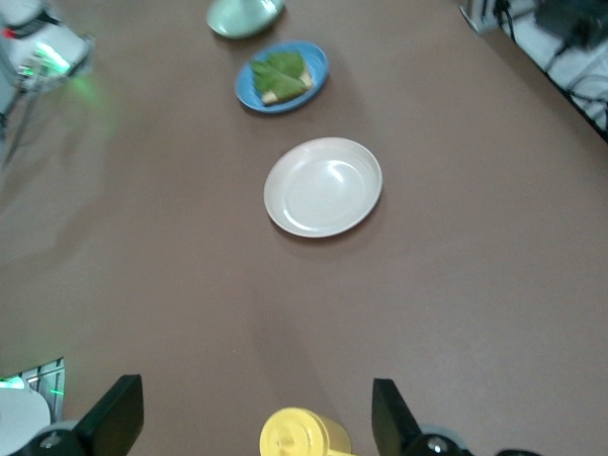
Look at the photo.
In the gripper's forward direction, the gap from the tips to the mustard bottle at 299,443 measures sixteen centimetres.
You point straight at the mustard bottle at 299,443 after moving two centimetres right and thirteen centimetres down.
